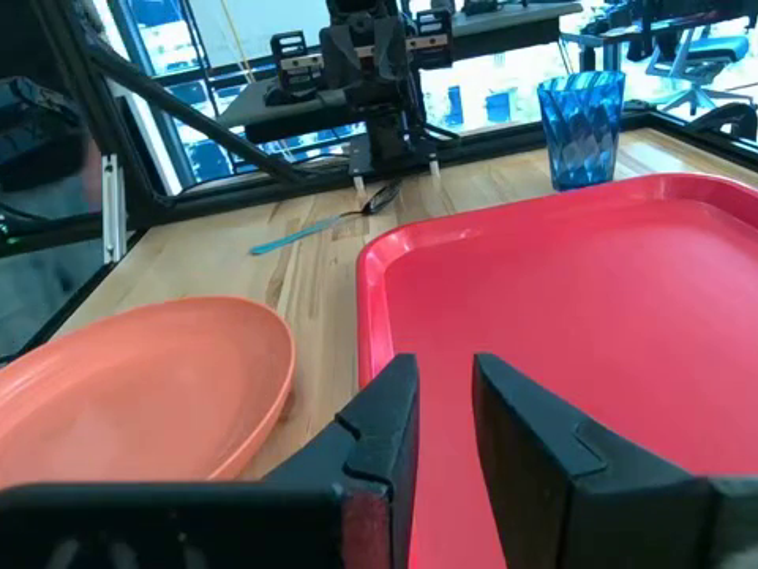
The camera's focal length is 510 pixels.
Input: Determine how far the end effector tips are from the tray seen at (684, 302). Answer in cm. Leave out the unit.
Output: 31.2
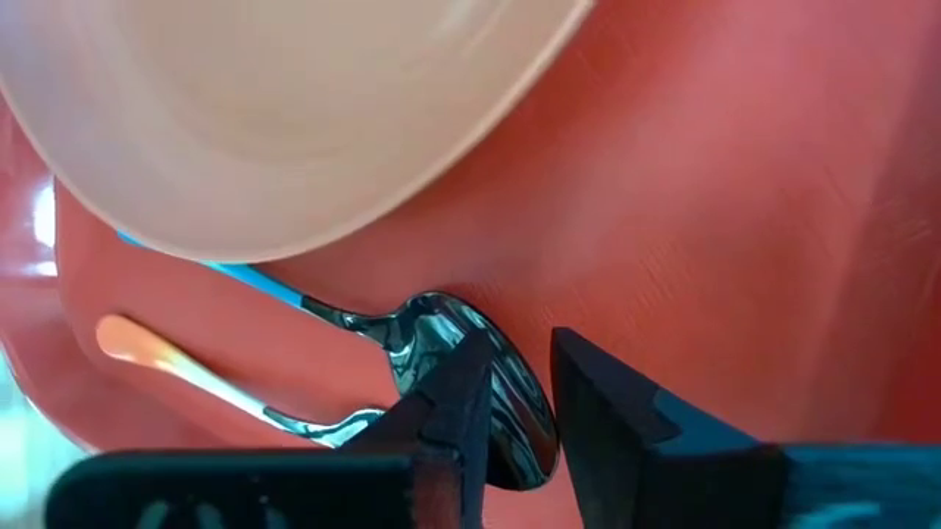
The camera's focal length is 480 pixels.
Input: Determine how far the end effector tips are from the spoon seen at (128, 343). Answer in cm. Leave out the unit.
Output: 19.3
